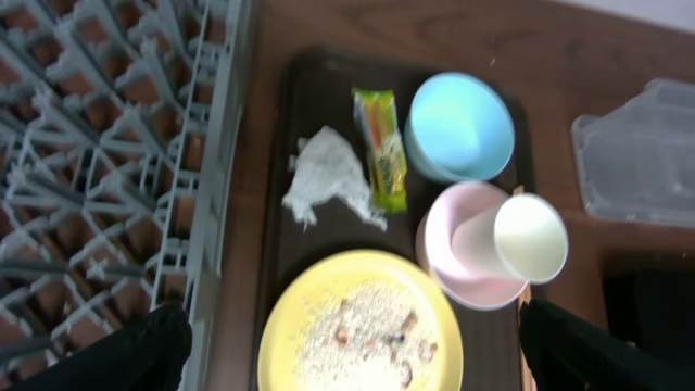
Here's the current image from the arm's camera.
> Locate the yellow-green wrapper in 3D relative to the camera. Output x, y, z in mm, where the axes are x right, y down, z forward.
(27, -101, 381)
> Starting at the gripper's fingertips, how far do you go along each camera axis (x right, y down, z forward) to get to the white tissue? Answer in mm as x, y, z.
(-18, -51, 237)
